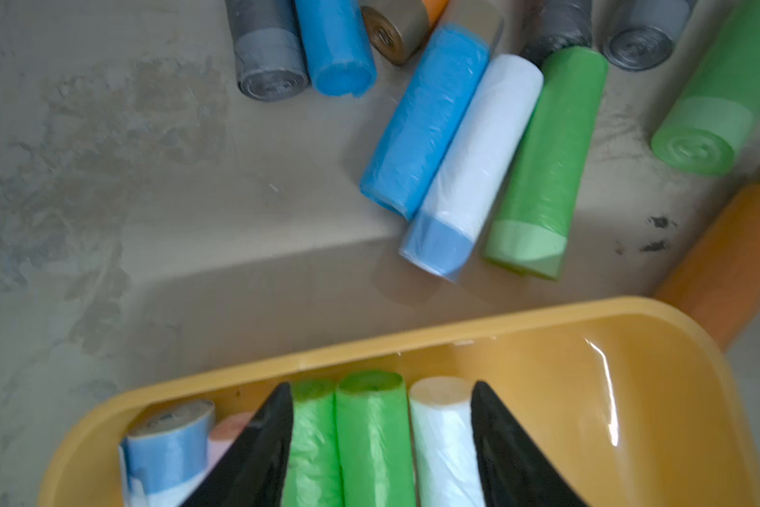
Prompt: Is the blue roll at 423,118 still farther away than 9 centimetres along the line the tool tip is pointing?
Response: yes

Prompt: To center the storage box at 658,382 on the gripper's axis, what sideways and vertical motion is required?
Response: 17.5 centimetres right; 9.3 centimetres down

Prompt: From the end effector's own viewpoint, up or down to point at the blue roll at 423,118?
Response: up

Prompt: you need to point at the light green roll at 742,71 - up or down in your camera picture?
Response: up

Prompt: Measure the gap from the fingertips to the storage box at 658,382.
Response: around 21.1 centimetres

